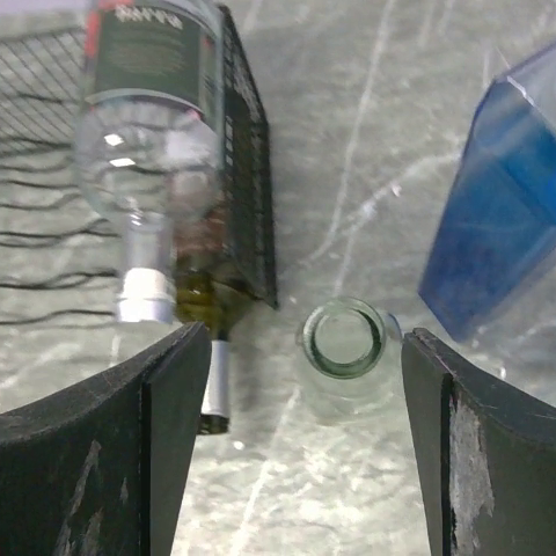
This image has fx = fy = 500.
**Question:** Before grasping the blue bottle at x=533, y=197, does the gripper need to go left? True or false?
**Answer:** false

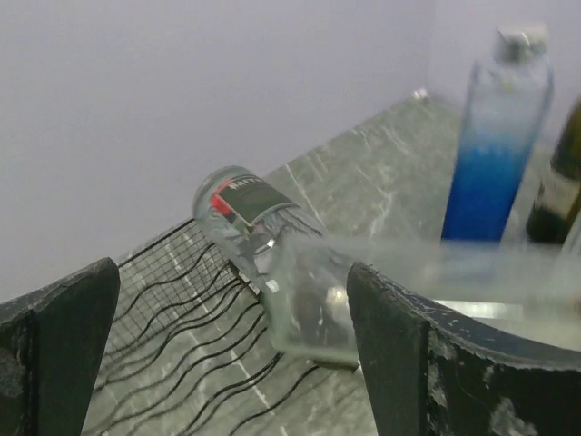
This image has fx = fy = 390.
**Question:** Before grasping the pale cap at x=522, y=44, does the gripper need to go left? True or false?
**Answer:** false

